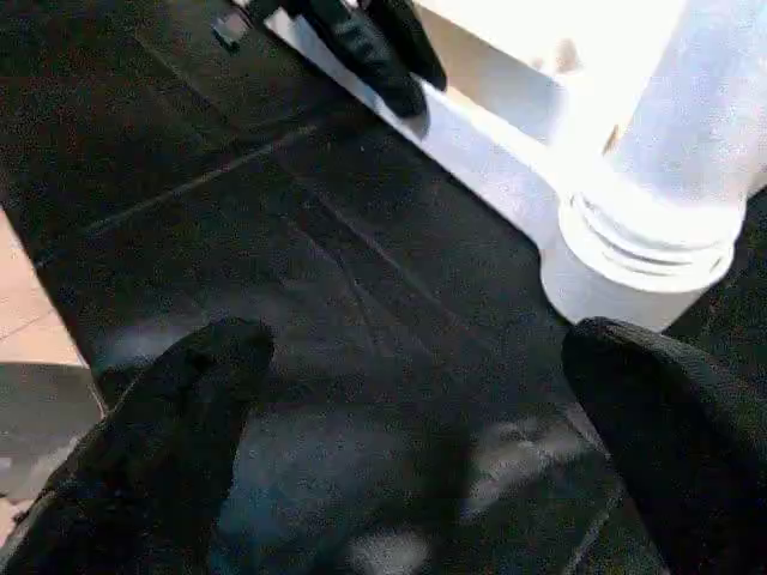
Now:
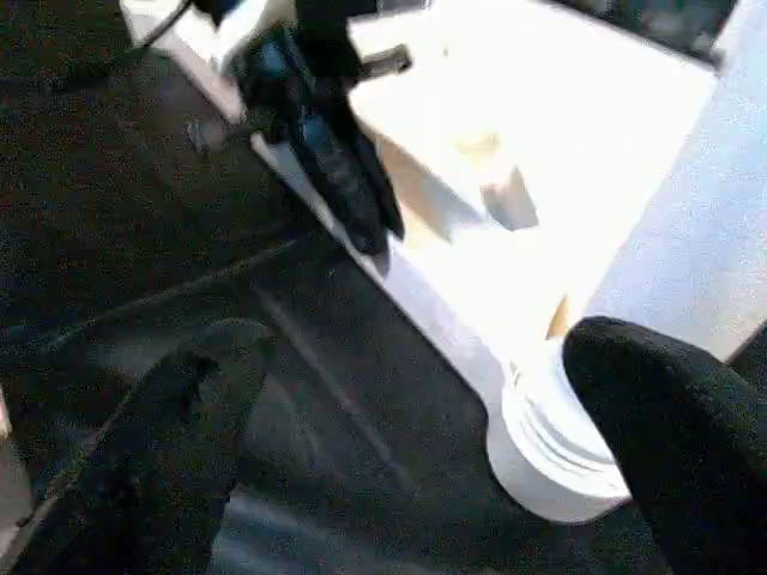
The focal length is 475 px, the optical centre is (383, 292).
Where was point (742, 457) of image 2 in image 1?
on the gripper
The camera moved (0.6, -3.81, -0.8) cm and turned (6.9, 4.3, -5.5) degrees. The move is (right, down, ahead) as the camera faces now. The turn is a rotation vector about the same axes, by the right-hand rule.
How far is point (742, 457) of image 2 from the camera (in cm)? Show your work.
Same point in image 1: it moves with the camera, so can't triangulate
Estimated depth ≈ 5.7 cm
